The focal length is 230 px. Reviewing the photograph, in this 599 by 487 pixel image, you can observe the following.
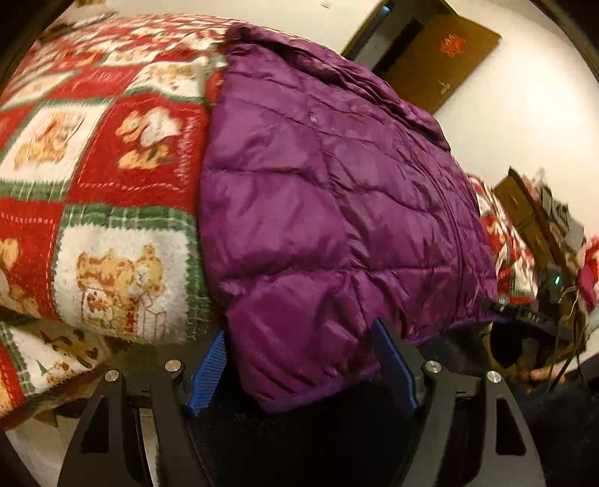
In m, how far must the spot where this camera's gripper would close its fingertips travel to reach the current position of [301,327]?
0.021

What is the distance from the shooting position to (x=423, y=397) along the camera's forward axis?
0.061 metres

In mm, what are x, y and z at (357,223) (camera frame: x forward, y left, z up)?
(139, -34, 22)

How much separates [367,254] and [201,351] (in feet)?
0.345

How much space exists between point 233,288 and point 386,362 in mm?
77

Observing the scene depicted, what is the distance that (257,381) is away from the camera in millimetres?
99

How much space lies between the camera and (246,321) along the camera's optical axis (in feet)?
0.329

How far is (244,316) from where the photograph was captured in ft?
0.329

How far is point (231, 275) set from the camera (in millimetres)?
103

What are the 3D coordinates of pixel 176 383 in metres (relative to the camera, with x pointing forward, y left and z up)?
(0.065, 0.044, -0.044)

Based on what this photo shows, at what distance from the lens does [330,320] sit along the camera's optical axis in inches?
4.65

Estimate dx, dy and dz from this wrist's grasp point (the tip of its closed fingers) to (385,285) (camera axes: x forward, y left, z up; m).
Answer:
(0.006, -0.052, 0.019)

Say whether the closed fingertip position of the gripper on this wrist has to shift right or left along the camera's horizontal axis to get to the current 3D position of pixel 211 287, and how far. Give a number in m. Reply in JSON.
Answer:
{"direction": "left", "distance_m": 0.042}

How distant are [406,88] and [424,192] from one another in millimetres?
2626

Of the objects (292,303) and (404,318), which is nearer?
(292,303)

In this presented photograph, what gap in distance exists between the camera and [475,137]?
1.365 metres

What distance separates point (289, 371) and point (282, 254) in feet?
0.189

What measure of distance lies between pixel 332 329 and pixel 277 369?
0.116ft

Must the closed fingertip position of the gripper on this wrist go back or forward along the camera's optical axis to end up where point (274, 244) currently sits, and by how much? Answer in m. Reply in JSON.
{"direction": "back", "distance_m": 0.021}

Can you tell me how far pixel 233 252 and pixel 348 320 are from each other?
6.9cm

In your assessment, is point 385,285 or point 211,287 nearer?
point 211,287

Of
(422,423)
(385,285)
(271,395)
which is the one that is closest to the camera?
(422,423)

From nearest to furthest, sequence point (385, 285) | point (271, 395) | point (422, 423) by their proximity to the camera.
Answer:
1. point (422, 423)
2. point (271, 395)
3. point (385, 285)

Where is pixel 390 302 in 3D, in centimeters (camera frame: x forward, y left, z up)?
(13.7, -5.6, -2.7)

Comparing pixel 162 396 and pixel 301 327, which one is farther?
pixel 301 327

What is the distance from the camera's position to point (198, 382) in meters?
0.068

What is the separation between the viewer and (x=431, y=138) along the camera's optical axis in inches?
12.08
